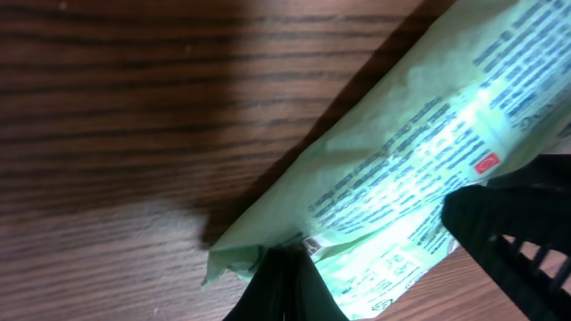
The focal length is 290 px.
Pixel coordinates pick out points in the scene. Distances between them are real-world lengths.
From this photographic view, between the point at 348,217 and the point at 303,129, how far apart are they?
27mm

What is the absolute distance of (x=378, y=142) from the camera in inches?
2.73

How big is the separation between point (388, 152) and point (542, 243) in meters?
0.041

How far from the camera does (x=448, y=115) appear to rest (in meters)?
0.063

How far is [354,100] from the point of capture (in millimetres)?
84

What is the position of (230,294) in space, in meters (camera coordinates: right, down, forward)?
(-0.022, 0.052, 0.112)

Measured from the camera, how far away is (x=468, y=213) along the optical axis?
0.264 feet

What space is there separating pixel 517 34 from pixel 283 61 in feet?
0.160

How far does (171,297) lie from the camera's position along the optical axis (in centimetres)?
10.3

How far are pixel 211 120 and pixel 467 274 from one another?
0.165 m

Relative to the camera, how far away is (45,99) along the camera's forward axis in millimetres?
62

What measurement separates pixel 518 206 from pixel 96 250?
11.3cm

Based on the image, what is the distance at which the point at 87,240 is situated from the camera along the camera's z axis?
82 mm

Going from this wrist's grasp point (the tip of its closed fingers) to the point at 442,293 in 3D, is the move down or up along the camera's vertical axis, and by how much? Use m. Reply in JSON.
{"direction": "down", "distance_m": 0.042}

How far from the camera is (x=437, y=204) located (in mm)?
86

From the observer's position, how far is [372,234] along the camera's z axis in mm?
87

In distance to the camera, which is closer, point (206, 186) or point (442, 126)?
point (442, 126)

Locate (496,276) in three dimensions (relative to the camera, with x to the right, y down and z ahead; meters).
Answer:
(0.057, 0.032, 0.078)

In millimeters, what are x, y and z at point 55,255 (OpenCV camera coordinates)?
(-65, 27, 81)

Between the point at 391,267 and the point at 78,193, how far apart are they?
0.095 meters

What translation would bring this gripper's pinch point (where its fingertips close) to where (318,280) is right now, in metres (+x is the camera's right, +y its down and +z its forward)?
(0.009, -0.004, -0.024)

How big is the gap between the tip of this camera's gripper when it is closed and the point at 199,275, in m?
0.031

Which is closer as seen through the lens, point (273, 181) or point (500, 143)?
point (500, 143)

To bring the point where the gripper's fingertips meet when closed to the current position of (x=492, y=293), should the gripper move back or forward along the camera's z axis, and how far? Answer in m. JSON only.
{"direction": "forward", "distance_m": 0.088}
